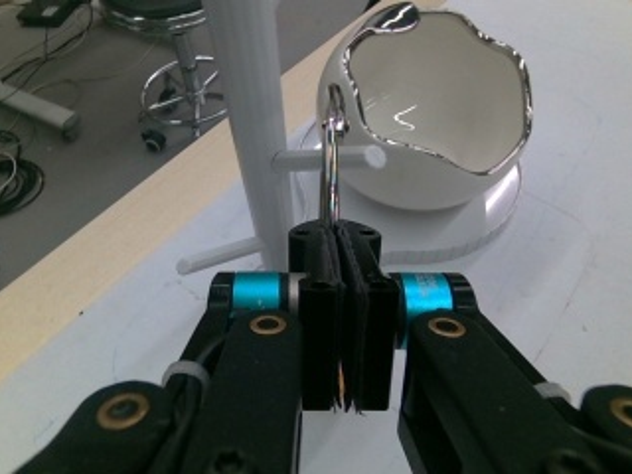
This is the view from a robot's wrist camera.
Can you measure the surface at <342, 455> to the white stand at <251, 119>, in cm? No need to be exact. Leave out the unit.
18
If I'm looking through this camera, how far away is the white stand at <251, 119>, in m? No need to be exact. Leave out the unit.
0.14
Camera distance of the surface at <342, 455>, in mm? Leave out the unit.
223
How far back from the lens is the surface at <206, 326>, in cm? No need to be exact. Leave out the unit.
8
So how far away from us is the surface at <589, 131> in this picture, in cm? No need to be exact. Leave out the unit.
37
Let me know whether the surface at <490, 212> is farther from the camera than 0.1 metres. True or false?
True.
